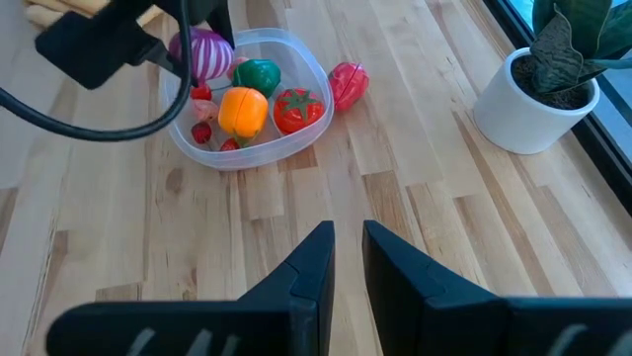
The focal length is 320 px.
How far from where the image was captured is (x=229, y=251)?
31.4 centimetres

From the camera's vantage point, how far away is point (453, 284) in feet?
0.21

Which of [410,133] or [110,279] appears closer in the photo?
[110,279]

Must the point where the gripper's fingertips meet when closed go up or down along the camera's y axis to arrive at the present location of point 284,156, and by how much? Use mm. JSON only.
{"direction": "up", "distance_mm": 43}

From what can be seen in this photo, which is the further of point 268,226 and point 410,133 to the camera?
point 410,133

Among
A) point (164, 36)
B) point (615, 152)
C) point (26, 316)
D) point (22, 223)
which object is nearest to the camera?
point (26, 316)

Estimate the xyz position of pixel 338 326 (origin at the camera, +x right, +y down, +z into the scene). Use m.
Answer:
(0.015, 0.132, 0.288)

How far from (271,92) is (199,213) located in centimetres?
15.8

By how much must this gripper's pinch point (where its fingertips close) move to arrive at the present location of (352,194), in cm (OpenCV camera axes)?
(2.3, -0.3, 24.0)

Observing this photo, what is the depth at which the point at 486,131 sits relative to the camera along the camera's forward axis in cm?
38.6

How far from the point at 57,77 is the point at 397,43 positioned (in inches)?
17.96

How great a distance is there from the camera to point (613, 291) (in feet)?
1.02

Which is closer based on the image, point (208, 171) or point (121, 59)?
point (121, 59)

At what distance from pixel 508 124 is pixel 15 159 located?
54.6 centimetres

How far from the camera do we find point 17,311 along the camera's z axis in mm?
282

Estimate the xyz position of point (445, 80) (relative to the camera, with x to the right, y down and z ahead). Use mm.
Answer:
(169, -135, 434)

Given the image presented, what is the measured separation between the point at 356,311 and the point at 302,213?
10.9cm

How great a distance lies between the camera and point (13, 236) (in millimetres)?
311

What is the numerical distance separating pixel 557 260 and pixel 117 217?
0.45 meters

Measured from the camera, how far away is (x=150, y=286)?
0.971 feet

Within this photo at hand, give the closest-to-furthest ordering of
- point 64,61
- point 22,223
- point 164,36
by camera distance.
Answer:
point 64,61
point 22,223
point 164,36

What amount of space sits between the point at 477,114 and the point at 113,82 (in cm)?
46.1

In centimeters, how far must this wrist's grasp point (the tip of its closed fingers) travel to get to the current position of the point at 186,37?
20.7

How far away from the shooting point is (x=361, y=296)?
0.986 ft

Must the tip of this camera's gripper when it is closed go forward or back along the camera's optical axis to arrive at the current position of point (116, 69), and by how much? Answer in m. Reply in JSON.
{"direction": "forward", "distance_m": 0.124}

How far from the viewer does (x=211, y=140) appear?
14.24 inches

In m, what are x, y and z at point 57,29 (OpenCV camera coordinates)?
(-0.180, -0.103, 0.217)
